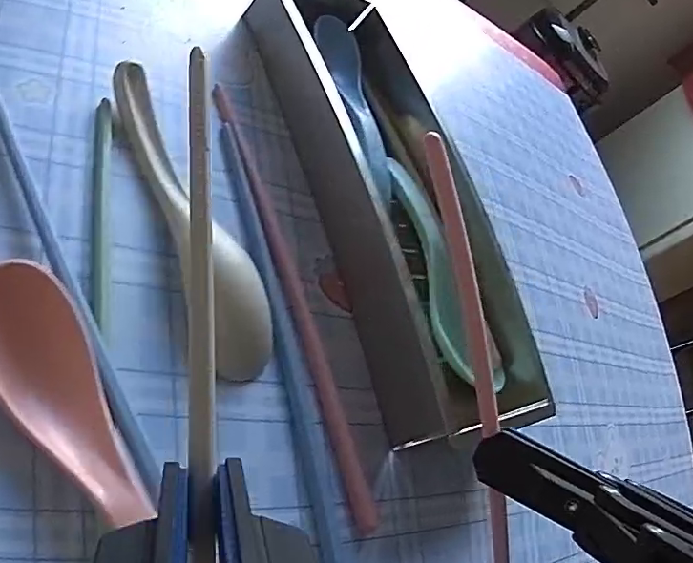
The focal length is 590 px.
> Along the camera's depth axis, how much farther is point 629,295 than point 94,16? (Unit: cm)
Around 30.3 centimeters, I think.
> What's the depth to point 478,521? (Unit: cm)
It's roughly 28.4 centimeters from the lens.
> What's the camera's distance to point 403,365? (Unit: cm)
The depth is 25.5 centimeters.
> dist point 509,108 to point 94,16? (Unit: cm)
Just about 41.2 centimeters.
> What's the distance to point 484,131 from the camera position? (Unit: cm)
Point 484,131 sits about 48.7 centimeters away.
> Does point 509,108 lie beyond 87 centimeters of the camera? Reply YES or NO.
NO
